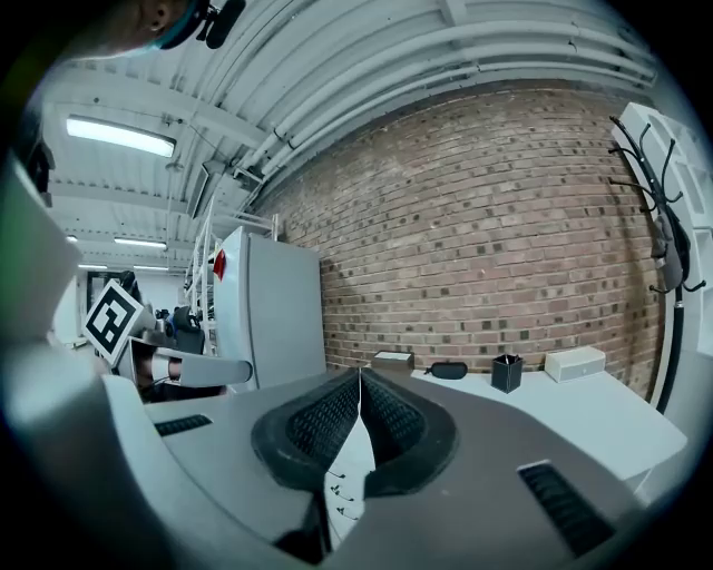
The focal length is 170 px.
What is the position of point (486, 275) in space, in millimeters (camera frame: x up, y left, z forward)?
(48, -581, 670)

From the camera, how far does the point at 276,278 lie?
0.835m

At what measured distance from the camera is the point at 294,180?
1.475 m

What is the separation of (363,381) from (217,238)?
4.929ft

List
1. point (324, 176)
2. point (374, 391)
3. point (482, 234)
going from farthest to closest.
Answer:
point (324, 176) → point (482, 234) → point (374, 391)

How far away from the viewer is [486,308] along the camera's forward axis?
2.182 ft

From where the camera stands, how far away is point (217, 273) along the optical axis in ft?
2.466

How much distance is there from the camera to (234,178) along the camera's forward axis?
1.412 metres

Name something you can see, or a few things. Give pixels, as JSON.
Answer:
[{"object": "desk", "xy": [578, 419]}]

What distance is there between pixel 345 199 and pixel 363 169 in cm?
25.0

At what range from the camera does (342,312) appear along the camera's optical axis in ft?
3.578

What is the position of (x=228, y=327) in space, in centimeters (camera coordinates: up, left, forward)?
(-21.6, 67.4, 72.3)

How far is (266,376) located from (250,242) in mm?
664

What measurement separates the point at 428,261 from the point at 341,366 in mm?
873

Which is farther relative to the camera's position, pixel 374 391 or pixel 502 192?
pixel 502 192

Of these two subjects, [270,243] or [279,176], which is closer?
[270,243]

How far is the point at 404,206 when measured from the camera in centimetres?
88.6

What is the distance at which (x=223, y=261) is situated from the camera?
747mm
